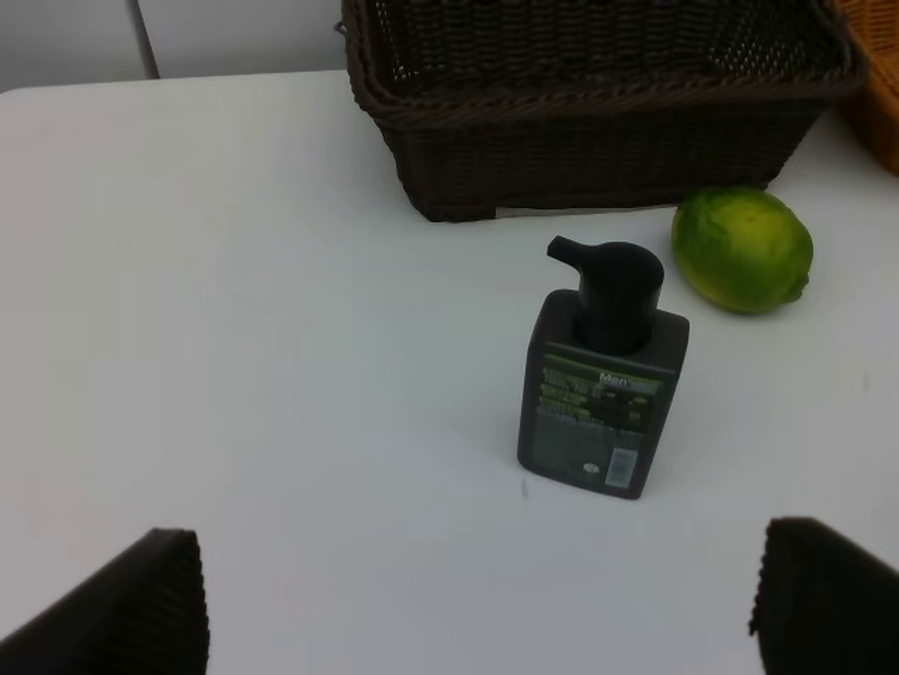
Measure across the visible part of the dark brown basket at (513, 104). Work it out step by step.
True span ≈ 25.9 cm
Edges: (365, 110), (822, 110)
Span in the image = 822 - 365 = 457 px
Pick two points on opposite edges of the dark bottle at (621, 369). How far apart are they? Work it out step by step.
True span ≈ 6.1 cm
Edges: (528, 351), (677, 380)
Span in the image = √((677 - 528)² + (380 - 351)²) = 152 px
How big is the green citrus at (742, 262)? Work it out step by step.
True span ≈ 6.8 cm
Edges: (742, 189), (742, 312)
Span in the image = 312 - 189 = 123 px
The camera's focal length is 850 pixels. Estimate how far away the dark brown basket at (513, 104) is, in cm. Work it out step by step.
Depth = focal length · true span / span in the image = 850 · 25.9 / 457 = 48.2 cm
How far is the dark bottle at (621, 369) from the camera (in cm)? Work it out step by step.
Depth = focal length · true span / span in the image = 850 · 6.1 / 152 = 34.1 cm
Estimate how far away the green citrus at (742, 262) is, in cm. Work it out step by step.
Depth = focal length · true span / span in the image = 850 · 6.8 / 123 = 47.0 cm
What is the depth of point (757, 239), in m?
0.459
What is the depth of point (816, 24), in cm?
52.4
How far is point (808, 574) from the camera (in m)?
0.107
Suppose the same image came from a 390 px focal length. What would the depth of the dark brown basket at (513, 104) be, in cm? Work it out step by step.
Depth = focal length · true span / span in the image = 390 · 25.9 / 457 = 22.1 cm
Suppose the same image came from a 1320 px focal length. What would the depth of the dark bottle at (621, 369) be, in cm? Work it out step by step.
Depth = focal length · true span / span in the image = 1320 · 6.1 / 152 = 53.0 cm
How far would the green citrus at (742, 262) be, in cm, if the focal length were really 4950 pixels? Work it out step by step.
Depth = focal length · true span / span in the image = 4950 · 6.8 / 123 = 273.7 cm
